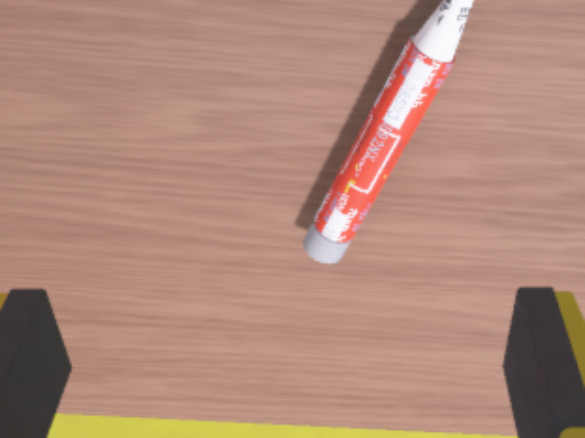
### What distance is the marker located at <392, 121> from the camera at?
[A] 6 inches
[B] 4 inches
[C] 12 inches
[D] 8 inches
D

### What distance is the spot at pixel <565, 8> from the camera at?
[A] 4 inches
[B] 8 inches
B

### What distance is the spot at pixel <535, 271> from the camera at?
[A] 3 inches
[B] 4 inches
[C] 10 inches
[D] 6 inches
C

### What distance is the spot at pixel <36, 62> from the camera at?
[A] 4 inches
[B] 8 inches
B

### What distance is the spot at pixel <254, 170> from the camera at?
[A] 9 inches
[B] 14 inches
A

